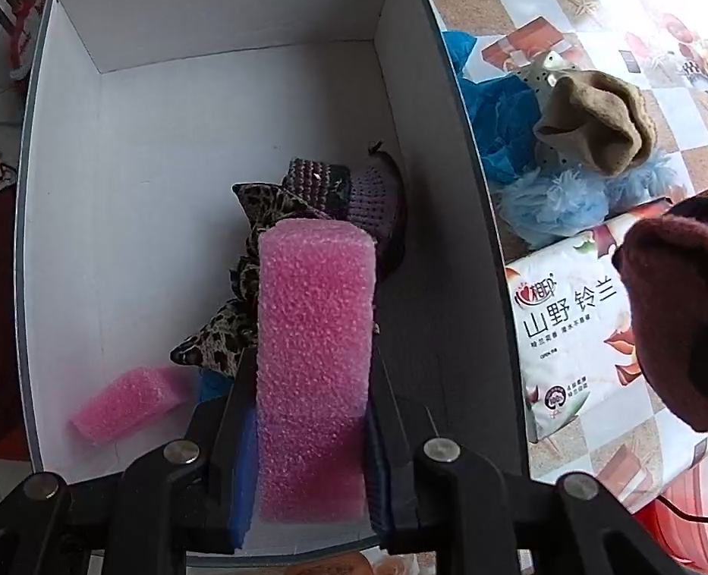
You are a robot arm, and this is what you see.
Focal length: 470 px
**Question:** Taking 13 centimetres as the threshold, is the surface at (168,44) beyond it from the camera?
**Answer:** yes

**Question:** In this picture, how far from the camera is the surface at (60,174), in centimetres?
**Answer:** 20.2 centimetres

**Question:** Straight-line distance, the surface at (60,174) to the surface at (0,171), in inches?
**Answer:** 16.9 inches

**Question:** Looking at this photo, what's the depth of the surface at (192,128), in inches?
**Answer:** 10.7 inches

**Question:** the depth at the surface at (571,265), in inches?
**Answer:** 9.0 inches

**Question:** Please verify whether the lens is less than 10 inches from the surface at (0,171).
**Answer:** no

